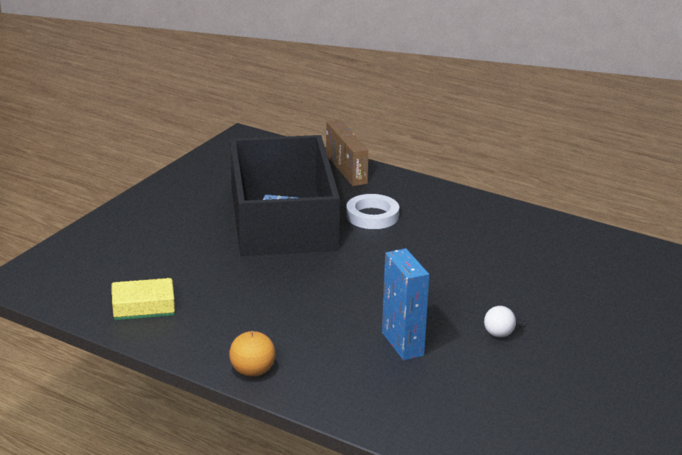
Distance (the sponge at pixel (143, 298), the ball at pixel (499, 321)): 0.65 m
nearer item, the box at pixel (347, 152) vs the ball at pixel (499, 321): the ball
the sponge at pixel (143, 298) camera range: 2.18 m
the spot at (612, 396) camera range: 2.02 m
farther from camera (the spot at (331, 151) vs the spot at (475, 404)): the spot at (331, 151)
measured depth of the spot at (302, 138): 2.61 m
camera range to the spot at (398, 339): 2.10 m
